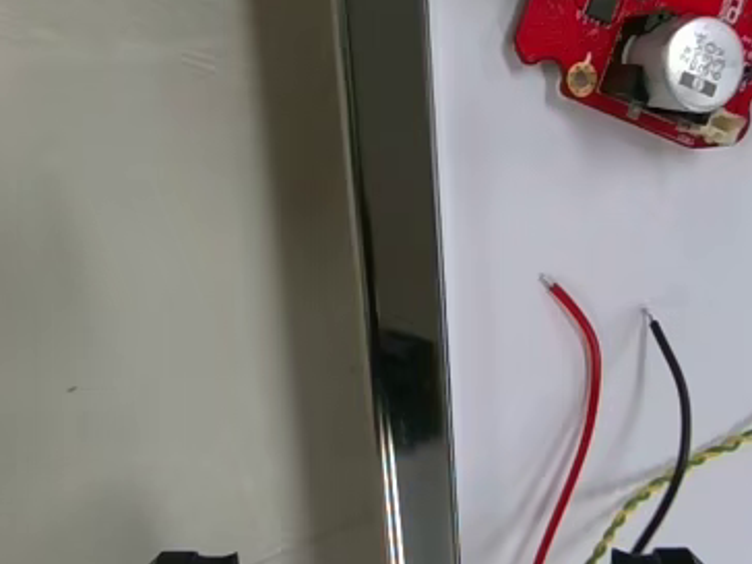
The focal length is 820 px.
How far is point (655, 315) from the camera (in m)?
0.176
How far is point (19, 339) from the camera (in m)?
0.121
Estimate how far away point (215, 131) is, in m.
0.128
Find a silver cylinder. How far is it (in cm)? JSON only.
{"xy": [703, 63], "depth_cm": 12.9}
